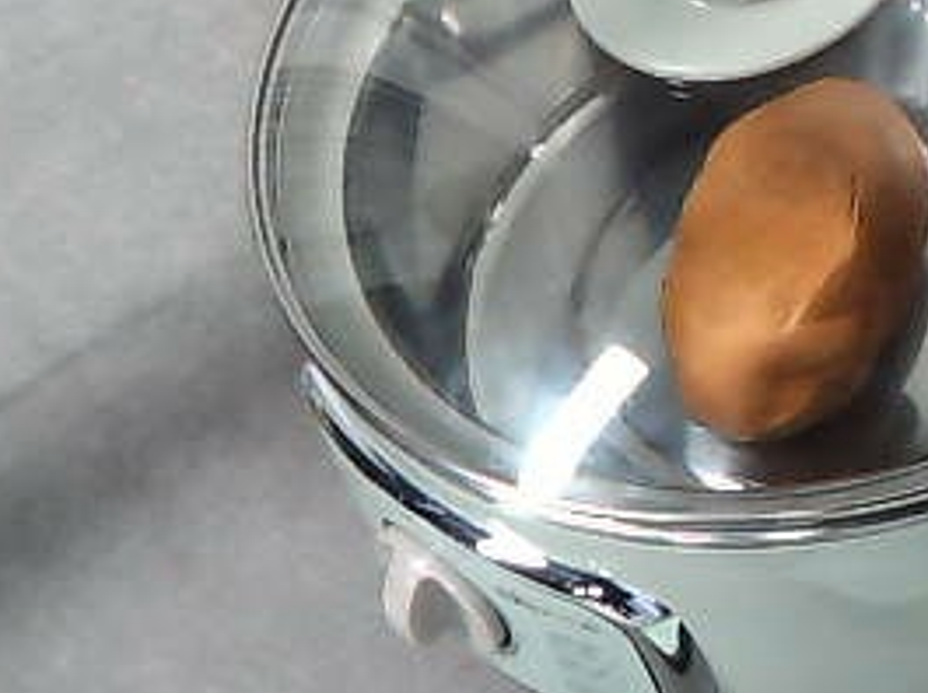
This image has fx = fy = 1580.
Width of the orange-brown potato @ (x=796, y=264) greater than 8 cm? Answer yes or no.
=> no
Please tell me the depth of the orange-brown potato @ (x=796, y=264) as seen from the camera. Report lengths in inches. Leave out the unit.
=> 14.2
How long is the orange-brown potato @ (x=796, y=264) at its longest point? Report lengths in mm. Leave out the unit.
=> 88
